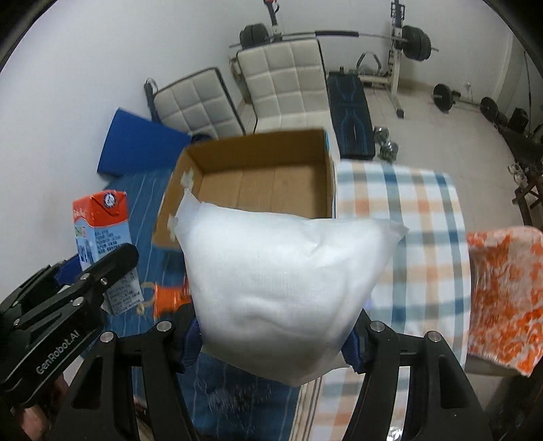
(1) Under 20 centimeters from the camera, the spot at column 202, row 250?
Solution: yes
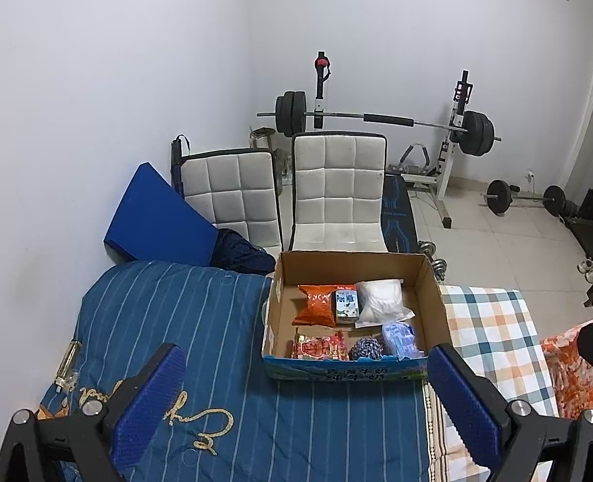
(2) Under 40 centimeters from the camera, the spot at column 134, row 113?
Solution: no
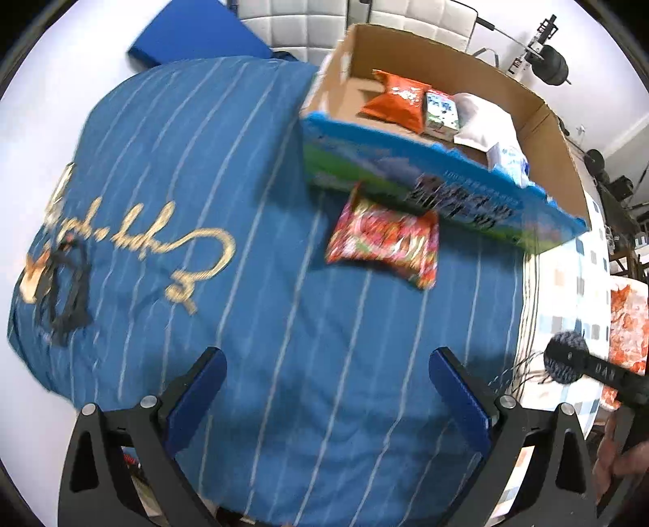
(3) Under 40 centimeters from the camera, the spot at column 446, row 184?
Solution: yes
